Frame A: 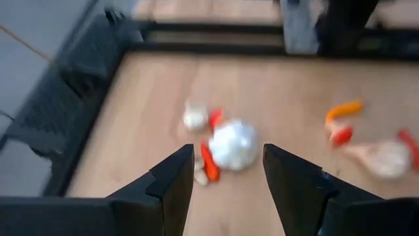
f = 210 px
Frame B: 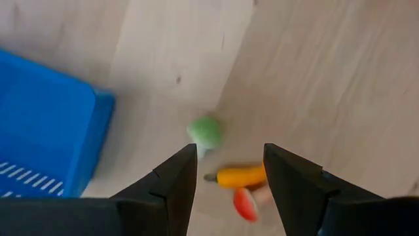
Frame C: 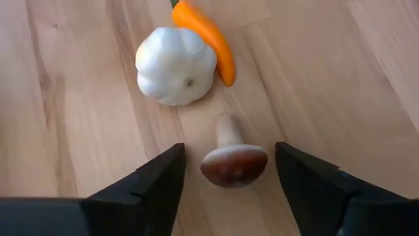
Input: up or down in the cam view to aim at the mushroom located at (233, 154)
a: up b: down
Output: a: up
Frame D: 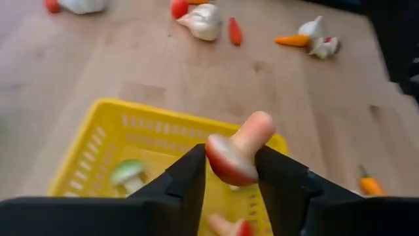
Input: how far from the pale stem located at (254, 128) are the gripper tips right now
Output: 2.0 centimetres
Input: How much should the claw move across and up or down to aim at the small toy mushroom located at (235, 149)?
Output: 0.1 centimetres right, 1.0 centimetres up
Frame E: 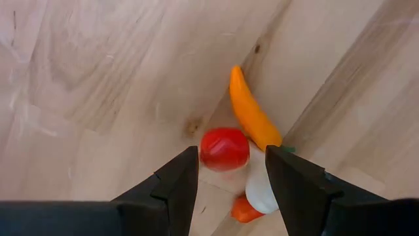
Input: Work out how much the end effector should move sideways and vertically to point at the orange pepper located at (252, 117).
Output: 1.2 centimetres right, 1.8 centimetres up
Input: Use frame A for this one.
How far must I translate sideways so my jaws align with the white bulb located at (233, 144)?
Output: 1.6 centimetres right
